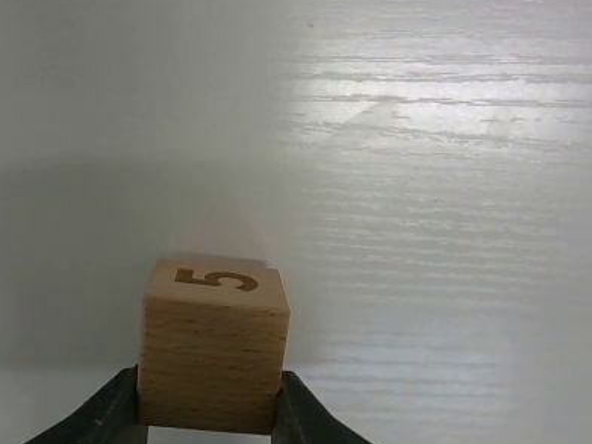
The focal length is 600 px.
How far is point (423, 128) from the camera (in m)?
0.138
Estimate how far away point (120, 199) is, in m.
0.144
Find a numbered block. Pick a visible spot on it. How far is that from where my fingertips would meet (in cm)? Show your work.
Where the fingertips would meet: pixel (207, 380), depth ≈ 14.9 cm
Numbered block: pixel (217, 314), depth ≈ 11.9 cm
Forward = object depth − fingertip depth = 11.9 − 14.9 = -3.0 cm
Right of the fingertips ≈ 0.3 cm
Down from the fingertips ≈ -1.7 cm
Total distance = √(forward² + right² + down²) = √((-3.0)² + 0.3² + (-1.7)²) = 3.5 cm
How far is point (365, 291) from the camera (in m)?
0.153
